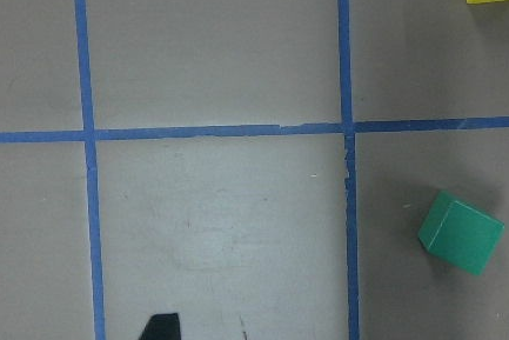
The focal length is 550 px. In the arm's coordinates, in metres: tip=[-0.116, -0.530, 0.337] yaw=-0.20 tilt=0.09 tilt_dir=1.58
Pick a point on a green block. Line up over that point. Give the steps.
Green block: pixel (460, 232)
Where the gripper would land: (324, 180)
Offset right in the image ≈ 0.110 m
Offset up in the image ≈ -0.039 m
Image right, in the arm's axes = (cos(yaw), sin(yaw)) = (cos(-0.20), sin(-0.20)) = (0.980, -0.199)
Image up, in the arm's axes = (-sin(yaw), cos(yaw)) = (0.199, 0.980)
Move = offset right × image right + offset up × image up = 0.110 × (0.980, -0.199) + (-0.039) × (0.199, 0.980) = (0.100, -0.060) m
Target = tip + move = (-0.116, -0.530) + (0.100, -0.060) = (-0.016, -0.590) m
Distance to move = √(0.100² + (-0.060)²) = 0.117 m
Lined up before moving (within 0.02 m)? 0.117 ≥ 0.02, so no
